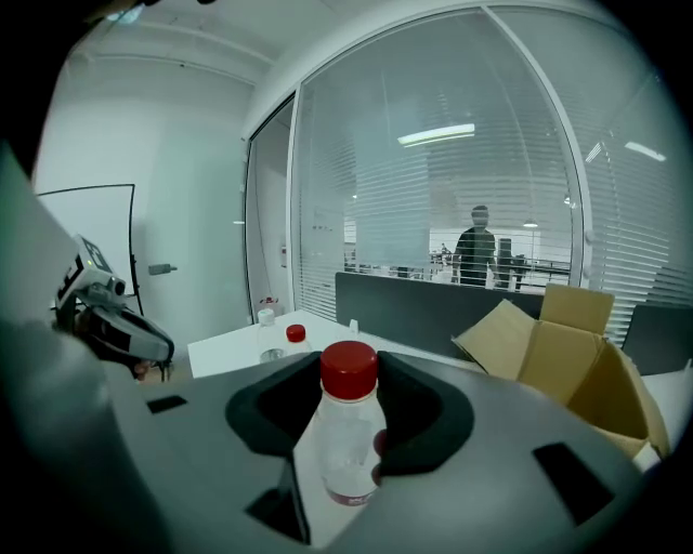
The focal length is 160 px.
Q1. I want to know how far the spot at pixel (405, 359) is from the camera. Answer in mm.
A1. 86

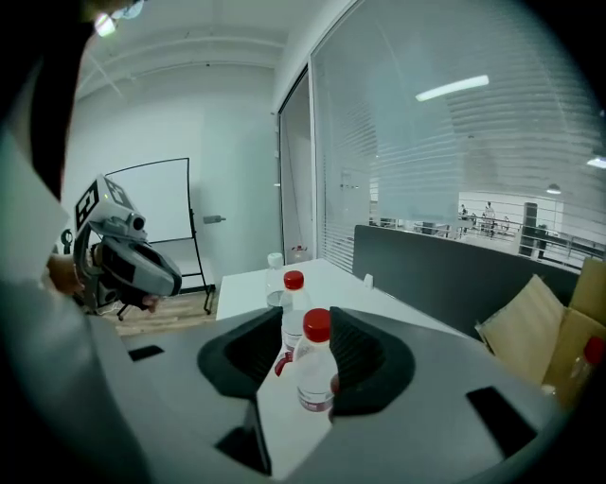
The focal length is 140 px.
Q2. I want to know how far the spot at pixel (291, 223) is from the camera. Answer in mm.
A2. 2100

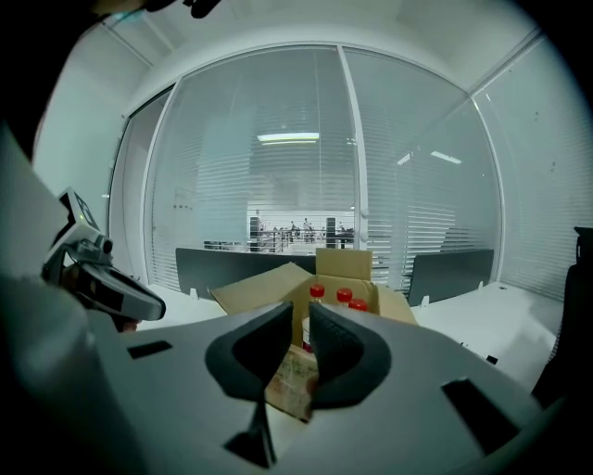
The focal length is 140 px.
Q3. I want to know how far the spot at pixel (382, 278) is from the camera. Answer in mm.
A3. 535

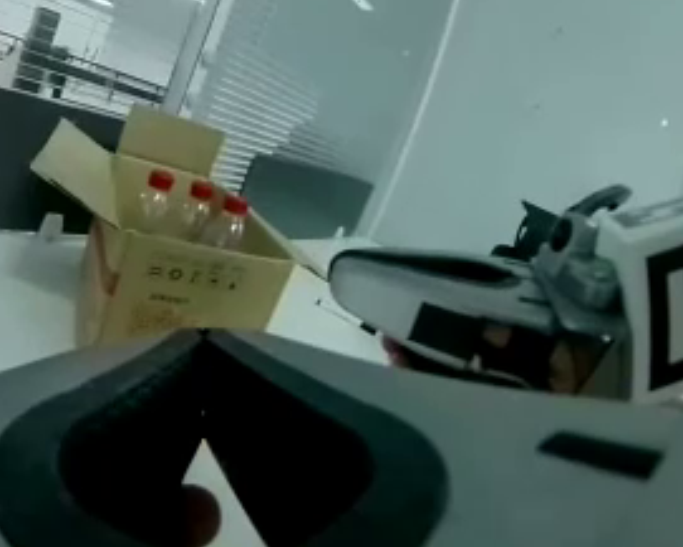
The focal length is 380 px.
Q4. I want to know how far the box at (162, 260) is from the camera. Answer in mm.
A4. 326

